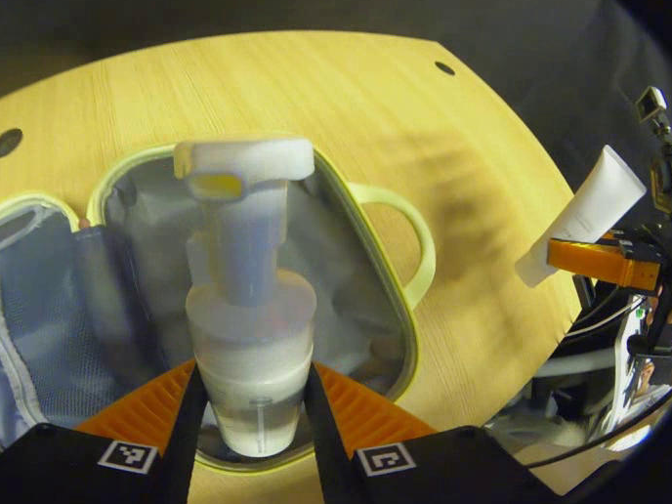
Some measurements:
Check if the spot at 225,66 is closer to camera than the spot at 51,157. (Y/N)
N

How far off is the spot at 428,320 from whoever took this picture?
Roughly 266 mm.

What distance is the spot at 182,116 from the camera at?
257 mm from the camera.

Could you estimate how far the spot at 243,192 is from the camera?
It's 77 mm away.

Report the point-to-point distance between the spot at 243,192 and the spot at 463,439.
Straight line: 110 mm.

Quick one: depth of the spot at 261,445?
The spot at 261,445 sits about 130 mm away.

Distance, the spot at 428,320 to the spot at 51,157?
The distance is about 412 mm.

